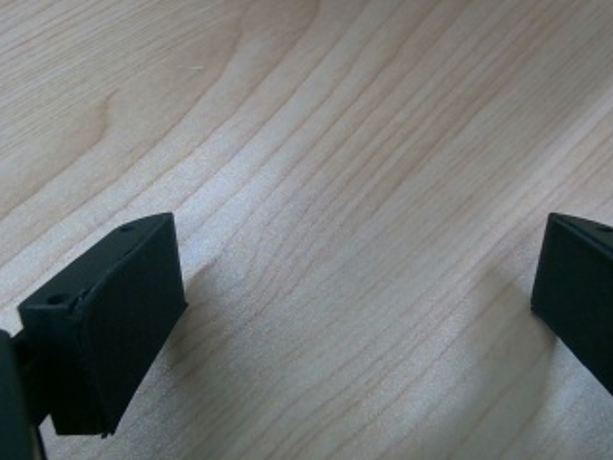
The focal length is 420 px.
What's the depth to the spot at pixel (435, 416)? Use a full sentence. In this image, the depth of the spot at pixel (435, 416) is roughly 0.090 m.
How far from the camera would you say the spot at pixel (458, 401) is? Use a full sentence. The estimated depth of the spot at pixel (458, 401) from the camera is 0.091 m.
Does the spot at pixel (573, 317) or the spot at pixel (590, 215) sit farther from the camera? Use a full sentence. Depth comparison of the spot at pixel (573, 317) and the spot at pixel (590, 215): the farther is the spot at pixel (590, 215).
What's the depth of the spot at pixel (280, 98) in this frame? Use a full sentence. Relative to the camera, the spot at pixel (280, 98) sits at a depth of 0.129 m.
